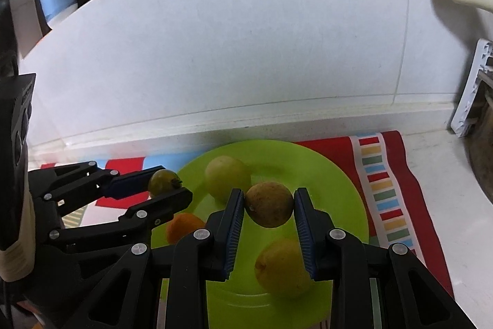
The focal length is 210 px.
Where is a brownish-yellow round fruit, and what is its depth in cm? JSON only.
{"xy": [269, 206], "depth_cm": 10.6}
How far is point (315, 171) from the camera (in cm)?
22.4
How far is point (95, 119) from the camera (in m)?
0.253
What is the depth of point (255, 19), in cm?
18.7
